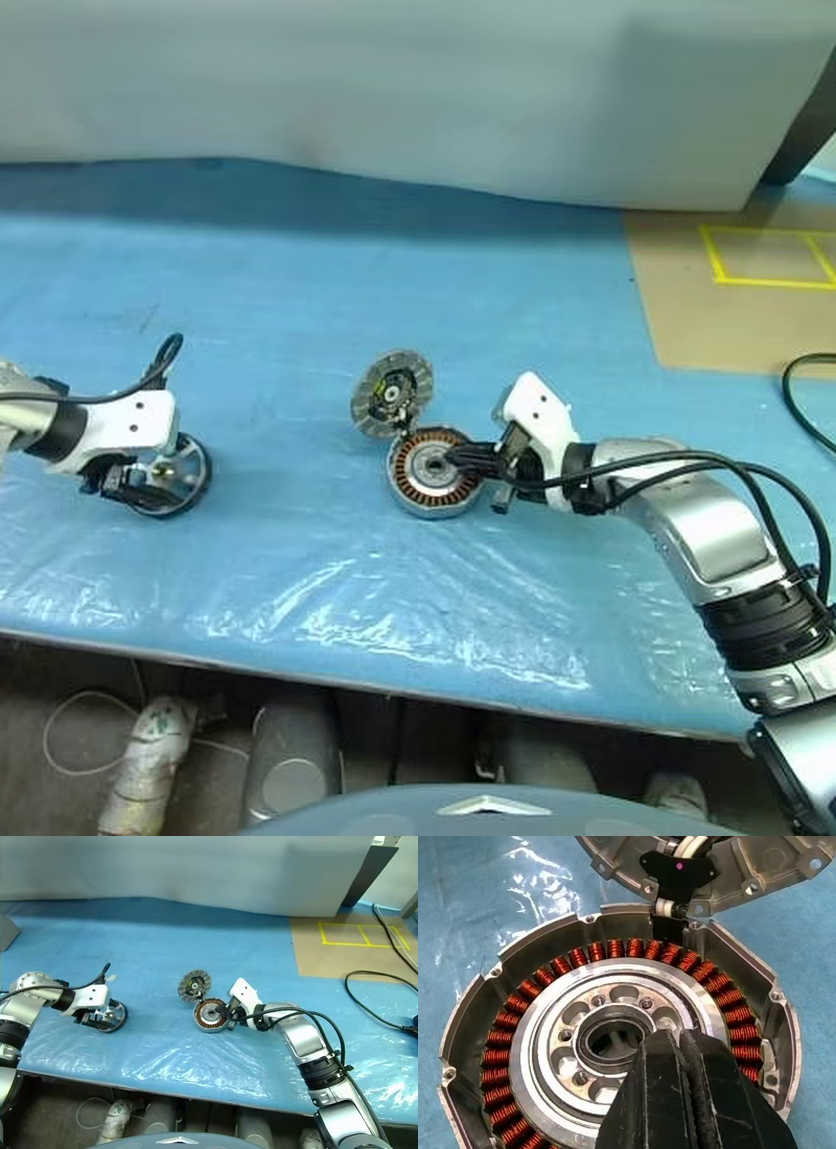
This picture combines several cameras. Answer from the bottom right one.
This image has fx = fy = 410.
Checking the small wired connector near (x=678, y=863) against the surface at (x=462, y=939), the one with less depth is the small wired connector near (x=678, y=863).
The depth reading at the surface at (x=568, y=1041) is 11 centimeters.
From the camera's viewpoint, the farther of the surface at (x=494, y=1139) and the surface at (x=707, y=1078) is the surface at (x=494, y=1139).
